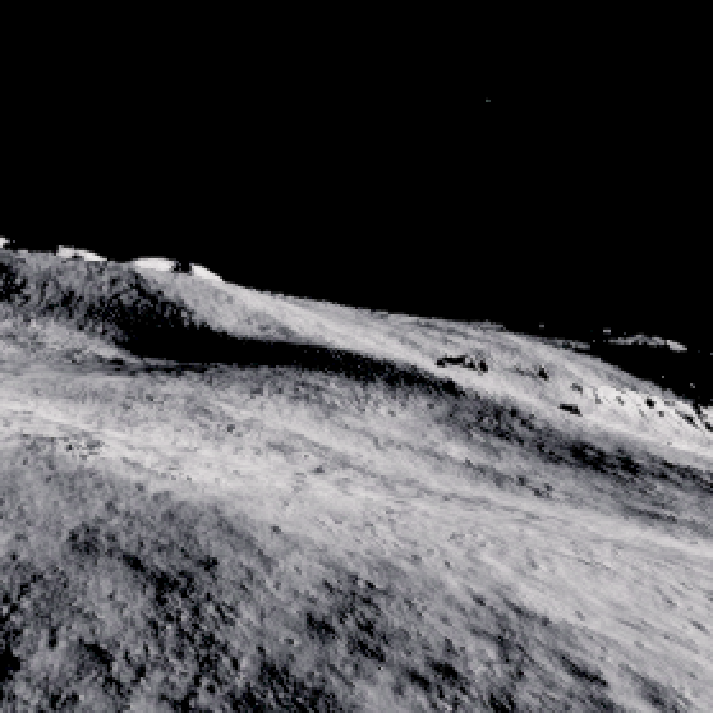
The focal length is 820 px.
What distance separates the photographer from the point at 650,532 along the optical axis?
40.9m

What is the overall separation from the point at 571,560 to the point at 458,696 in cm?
909

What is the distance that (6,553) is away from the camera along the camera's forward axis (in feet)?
39.6

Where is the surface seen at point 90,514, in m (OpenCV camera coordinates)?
(-4.52, 2.73, 14.24)

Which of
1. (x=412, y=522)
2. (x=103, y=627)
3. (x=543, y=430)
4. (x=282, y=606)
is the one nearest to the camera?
(x=103, y=627)

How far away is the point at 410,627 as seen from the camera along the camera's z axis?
39.9ft

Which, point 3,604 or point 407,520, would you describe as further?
point 407,520

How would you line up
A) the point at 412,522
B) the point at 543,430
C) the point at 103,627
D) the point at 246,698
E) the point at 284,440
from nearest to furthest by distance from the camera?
1. the point at 246,698
2. the point at 103,627
3. the point at 412,522
4. the point at 284,440
5. the point at 543,430

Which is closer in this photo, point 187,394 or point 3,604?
point 3,604

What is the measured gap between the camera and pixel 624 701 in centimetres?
1107

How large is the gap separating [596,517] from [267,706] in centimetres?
3743

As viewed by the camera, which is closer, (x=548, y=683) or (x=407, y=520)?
(x=548, y=683)

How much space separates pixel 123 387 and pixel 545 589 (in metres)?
41.5

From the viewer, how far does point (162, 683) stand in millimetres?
9625

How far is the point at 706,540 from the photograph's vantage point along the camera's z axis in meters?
43.5

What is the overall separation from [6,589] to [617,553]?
16240 millimetres

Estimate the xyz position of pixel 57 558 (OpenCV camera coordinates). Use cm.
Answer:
(-437, 298, 1225)

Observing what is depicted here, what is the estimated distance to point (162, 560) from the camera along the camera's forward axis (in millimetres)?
12926

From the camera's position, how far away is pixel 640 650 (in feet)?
42.1

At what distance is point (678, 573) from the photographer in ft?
66.9

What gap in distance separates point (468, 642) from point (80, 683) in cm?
544

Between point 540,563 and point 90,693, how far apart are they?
11.1 meters

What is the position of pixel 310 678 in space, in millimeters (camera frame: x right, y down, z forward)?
(-548, 3979, 10241)
